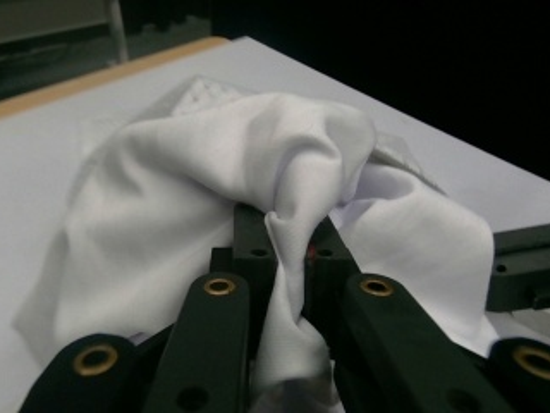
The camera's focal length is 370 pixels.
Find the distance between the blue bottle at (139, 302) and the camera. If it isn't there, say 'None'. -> None
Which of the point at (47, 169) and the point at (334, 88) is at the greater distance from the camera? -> The point at (334, 88)
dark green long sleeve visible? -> Nope
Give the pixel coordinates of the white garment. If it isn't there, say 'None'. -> (219, 188)
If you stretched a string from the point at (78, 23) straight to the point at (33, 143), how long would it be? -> 145.1 centimetres
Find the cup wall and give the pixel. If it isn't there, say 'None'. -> None
